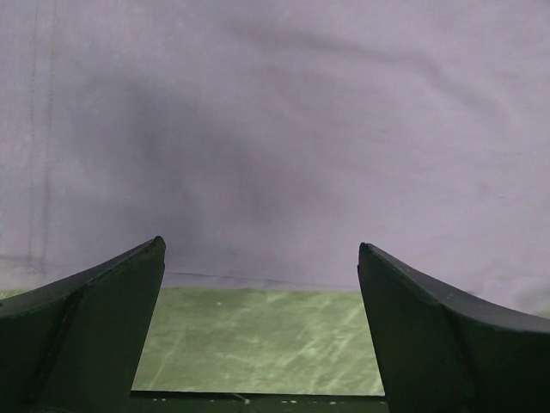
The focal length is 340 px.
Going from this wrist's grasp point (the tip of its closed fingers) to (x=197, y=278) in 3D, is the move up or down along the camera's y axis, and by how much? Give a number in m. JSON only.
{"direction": "down", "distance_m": 0.028}

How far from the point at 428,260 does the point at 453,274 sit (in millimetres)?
50

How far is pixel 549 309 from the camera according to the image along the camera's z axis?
0.475 metres

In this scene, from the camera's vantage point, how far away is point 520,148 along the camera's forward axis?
1.010ft

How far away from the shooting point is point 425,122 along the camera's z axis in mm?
249

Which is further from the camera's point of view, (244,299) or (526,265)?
(526,265)

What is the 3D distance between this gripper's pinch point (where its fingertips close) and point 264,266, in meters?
0.095

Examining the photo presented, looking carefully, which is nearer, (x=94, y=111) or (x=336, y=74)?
(x=94, y=111)

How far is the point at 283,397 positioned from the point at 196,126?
25.4 centimetres

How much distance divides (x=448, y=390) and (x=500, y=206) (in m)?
0.322

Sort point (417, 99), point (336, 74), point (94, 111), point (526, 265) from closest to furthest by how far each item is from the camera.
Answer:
point (94, 111)
point (336, 74)
point (417, 99)
point (526, 265)

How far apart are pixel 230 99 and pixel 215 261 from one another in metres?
0.103

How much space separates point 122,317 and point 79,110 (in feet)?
0.351

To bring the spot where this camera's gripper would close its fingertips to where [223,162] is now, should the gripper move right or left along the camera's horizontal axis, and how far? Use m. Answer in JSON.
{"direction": "left", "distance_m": 0.024}

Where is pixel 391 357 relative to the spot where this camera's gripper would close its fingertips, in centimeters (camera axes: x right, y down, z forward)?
(4.3, 3.0, -4.3)

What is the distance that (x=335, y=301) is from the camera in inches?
11.29

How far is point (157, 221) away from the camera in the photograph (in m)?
0.197

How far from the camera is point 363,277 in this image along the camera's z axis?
5.55 inches

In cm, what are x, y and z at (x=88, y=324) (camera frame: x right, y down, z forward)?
(-4.9, 3.1, 8.9)

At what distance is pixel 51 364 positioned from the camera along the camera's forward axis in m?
0.075

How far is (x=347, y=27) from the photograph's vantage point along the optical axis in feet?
0.646

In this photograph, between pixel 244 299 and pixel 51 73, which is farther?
pixel 244 299

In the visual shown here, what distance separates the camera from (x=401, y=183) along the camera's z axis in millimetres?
264

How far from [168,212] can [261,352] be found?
14.7 cm

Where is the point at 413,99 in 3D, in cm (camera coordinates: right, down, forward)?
(9.9, -7.7, 23.7)

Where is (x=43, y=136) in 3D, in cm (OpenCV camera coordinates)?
(-11.0, -3.4, 15.9)

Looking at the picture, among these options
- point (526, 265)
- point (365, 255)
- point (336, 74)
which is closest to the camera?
point (365, 255)
